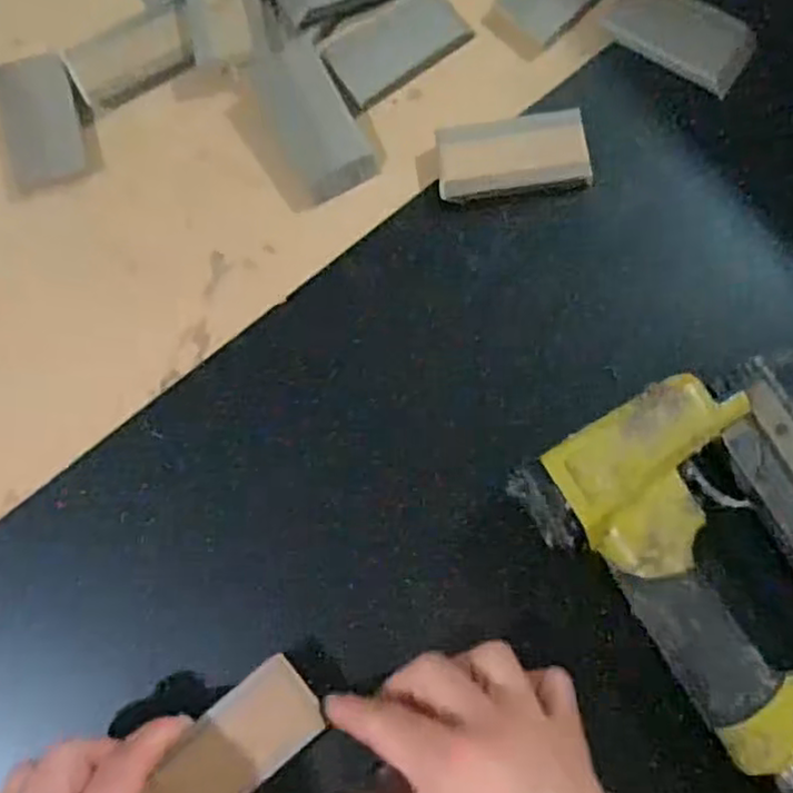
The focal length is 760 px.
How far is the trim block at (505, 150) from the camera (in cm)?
40.9
